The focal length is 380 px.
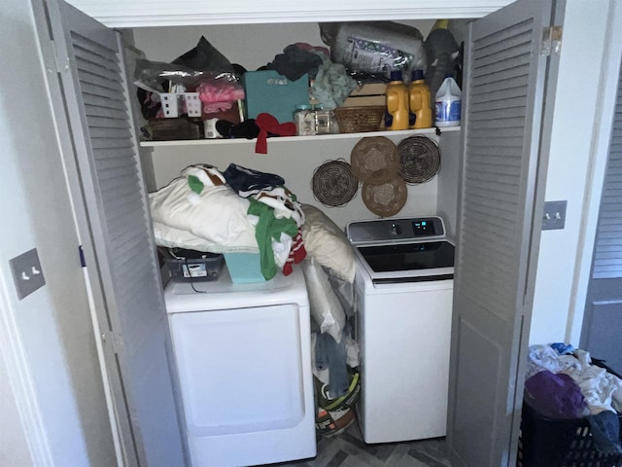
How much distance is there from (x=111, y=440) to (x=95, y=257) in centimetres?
89

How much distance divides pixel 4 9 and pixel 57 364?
3.42 feet

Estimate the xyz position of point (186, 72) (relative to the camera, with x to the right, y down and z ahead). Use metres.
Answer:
(-0.58, -0.75, 1.77)

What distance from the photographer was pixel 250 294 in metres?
1.72

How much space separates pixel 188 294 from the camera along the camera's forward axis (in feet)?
5.66

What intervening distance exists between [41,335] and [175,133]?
1.00 meters

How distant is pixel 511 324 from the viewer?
4.35ft

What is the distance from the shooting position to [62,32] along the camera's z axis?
0.95 metres

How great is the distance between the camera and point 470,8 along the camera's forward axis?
4.43 ft

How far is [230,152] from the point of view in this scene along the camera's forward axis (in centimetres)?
227

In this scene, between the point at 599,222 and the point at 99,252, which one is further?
the point at 599,222

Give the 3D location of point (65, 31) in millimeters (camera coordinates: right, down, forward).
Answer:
(-617, -507, 958)

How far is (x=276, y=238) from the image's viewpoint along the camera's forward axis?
1623 mm

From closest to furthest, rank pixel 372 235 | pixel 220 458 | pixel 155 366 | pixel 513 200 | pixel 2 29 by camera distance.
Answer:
pixel 2 29
pixel 513 200
pixel 155 366
pixel 220 458
pixel 372 235

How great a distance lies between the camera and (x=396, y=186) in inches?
93.2

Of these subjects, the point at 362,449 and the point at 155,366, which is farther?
the point at 362,449

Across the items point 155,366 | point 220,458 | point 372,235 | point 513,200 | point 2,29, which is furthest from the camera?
point 372,235

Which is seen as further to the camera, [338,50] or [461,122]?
[338,50]

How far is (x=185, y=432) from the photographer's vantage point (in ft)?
5.90

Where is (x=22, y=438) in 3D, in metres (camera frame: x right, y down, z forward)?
(-0.82, 0.58, 1.08)

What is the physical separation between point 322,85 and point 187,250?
3.27ft

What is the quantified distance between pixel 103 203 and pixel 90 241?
12 centimetres

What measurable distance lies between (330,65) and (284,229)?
0.81 meters
